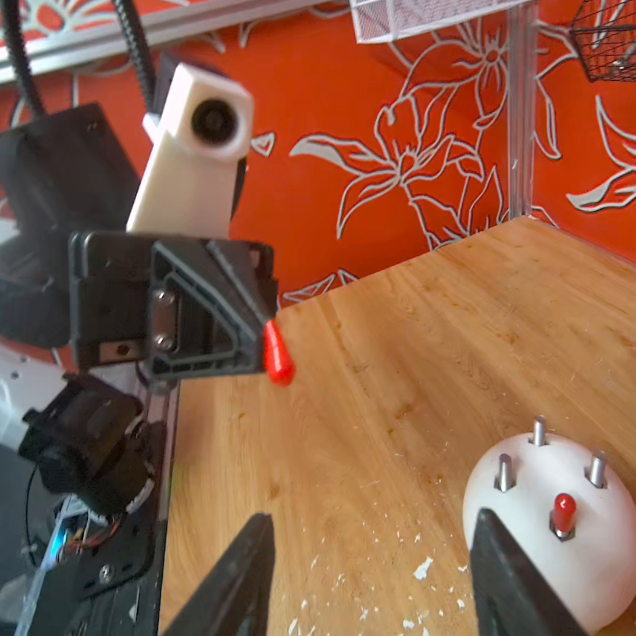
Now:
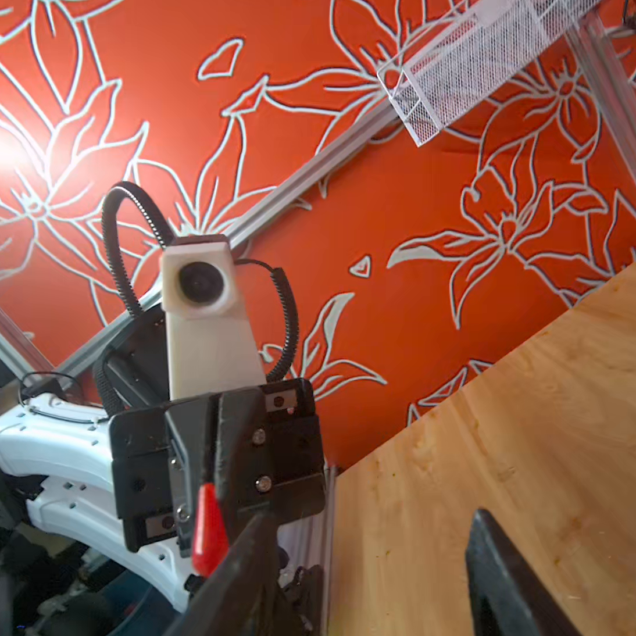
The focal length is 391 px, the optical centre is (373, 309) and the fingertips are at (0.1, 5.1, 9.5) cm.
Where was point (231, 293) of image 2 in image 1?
[241, 145]
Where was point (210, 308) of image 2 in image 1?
[215, 152]
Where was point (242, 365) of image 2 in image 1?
[211, 216]
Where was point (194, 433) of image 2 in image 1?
[211, 274]
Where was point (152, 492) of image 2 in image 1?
[117, 319]
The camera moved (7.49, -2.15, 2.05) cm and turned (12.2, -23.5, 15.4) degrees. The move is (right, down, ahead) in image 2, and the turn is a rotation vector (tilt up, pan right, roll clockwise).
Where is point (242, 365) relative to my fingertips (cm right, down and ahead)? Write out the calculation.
In image 1: (211, 216)
Lens distortion: small
Without the rotation = (211, 216) rotated by (-12.2, 23.5, -15.4) degrees = (374, 326)
Parallax in x = 374 - 242 = 132 px
Pixels from centre = 374 - 373 = 1 px
Depth = (focal length * move right - pixels from centre * move ahead) / parallax = (391 * 7.49 - 1 * 2.05) / 132 = (2928.59 - 2.05) / 132 = 2926.54 / 132 = 22.2 cm
Right of the camera ~ -7.5 cm
Down from the camera ~ 3.0 cm
From the fingertips = (right, down, depth) - fingertips = (-7.5, 3.0, 22.2) - (0.1, 5.1, 9.5) = (-7.6, -2.1, 12.7) cm
Would the fingertips close on that exact spot? no
